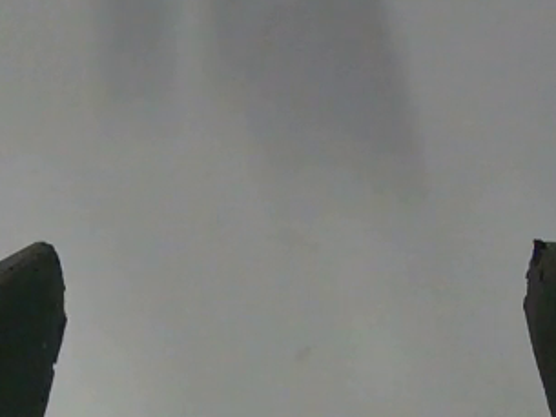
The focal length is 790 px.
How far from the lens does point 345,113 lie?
0.24 m

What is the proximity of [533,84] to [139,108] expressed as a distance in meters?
0.12

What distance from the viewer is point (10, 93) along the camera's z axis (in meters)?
0.26

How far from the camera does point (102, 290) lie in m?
0.24

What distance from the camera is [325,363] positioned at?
231mm

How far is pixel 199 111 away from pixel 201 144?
0.01 metres

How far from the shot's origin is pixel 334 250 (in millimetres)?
236

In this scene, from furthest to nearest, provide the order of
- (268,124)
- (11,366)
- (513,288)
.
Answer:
(268,124), (513,288), (11,366)

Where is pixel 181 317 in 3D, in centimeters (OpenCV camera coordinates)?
(-2.9, 3.3, 24.0)

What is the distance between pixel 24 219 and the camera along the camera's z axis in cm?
25.3

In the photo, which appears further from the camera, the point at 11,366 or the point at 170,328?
the point at 170,328

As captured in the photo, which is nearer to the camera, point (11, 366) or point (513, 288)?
point (11, 366)

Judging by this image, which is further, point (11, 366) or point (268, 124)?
point (268, 124)

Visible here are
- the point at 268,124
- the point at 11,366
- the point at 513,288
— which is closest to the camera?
the point at 11,366

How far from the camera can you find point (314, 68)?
0.25m

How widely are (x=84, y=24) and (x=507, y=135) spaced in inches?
5.61

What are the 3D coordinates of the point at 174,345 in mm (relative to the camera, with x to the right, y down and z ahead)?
(-31, 41, 239)

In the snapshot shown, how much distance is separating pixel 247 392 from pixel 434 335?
2.25 inches

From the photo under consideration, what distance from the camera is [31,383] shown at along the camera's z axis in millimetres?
134

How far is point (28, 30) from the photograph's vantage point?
26.5 centimetres

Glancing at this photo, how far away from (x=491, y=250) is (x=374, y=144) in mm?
47

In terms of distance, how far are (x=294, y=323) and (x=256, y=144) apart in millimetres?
56

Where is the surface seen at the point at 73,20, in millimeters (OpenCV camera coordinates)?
(-69, -63, 263)
